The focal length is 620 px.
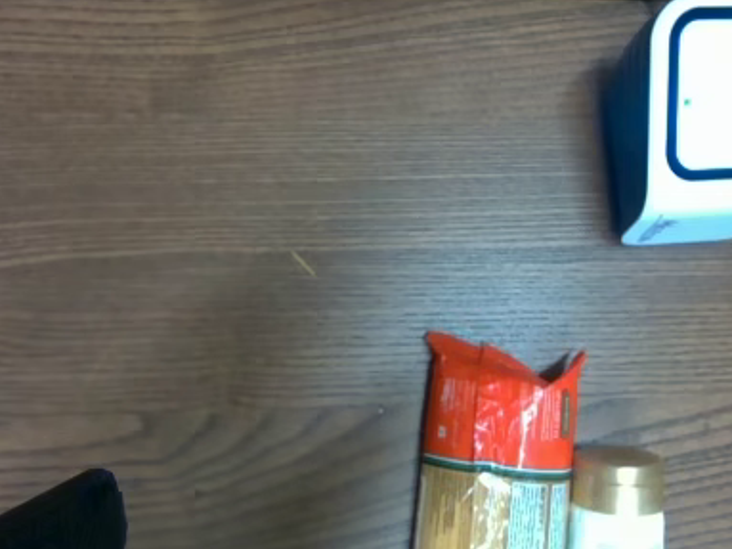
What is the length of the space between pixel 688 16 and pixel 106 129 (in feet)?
1.068

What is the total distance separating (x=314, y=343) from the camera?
36.0cm

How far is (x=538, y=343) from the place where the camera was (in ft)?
1.174

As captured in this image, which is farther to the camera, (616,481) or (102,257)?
(102,257)

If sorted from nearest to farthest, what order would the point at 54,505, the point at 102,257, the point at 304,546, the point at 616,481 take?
the point at 54,505 → the point at 616,481 → the point at 304,546 → the point at 102,257

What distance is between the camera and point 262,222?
372 millimetres

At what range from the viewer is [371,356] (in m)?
0.359

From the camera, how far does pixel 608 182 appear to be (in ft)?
1.221

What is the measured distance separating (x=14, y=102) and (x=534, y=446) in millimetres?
351

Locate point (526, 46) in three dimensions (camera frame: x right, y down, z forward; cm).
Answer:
(10.2, -14.4, 38.6)

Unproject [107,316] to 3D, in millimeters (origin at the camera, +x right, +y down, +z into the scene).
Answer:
(-142, 24, 365)

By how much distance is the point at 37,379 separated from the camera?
1.182ft

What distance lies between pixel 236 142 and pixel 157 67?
65 mm

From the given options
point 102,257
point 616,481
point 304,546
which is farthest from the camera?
point 102,257

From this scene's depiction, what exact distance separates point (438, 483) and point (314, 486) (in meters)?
0.072

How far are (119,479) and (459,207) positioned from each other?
0.243 metres

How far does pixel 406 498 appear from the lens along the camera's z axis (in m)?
0.346

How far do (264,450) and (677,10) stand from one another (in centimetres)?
31.7

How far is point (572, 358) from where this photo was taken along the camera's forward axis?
35.6 cm

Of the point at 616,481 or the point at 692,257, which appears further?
the point at 692,257

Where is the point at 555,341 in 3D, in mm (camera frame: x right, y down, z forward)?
(113, 40, 358)

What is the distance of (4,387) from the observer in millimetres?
360

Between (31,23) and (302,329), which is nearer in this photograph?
(302,329)
